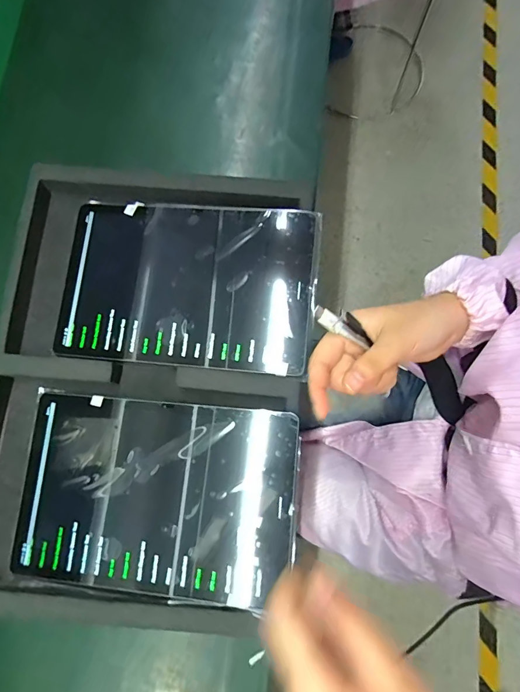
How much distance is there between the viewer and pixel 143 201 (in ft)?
1.379

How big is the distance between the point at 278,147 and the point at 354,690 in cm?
48.1

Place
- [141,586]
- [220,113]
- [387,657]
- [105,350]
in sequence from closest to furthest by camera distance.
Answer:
[387,657] → [141,586] → [105,350] → [220,113]

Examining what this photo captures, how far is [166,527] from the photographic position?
1.161 feet

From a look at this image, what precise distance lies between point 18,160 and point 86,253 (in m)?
0.148

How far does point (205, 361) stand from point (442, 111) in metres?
1.380

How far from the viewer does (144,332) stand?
39.2 centimetres

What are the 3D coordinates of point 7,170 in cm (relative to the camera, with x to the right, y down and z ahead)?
(-28.3, -19.8, 44.0)

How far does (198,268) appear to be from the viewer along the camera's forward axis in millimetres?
398

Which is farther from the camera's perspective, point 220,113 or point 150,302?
point 220,113

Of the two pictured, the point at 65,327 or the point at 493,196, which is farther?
the point at 493,196

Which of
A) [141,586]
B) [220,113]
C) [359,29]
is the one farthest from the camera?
[359,29]

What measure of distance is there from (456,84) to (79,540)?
162.2 centimetres

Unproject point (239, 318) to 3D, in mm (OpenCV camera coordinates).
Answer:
(-20, -27, 385)

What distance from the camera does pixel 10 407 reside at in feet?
1.285

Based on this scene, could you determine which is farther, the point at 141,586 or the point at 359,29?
the point at 359,29

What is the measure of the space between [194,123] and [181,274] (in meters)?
0.200

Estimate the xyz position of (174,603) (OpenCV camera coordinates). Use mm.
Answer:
(-74, 224, 341)

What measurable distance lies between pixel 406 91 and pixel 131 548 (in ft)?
4.805

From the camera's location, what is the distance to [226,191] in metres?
0.411

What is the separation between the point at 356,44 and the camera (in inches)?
55.14

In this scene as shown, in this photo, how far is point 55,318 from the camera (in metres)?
0.412

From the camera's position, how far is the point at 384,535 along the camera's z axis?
513 mm
